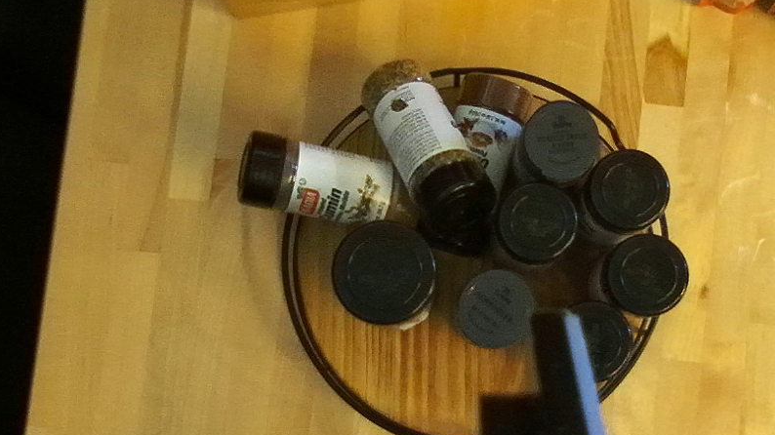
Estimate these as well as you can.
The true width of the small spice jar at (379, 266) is 5 cm.
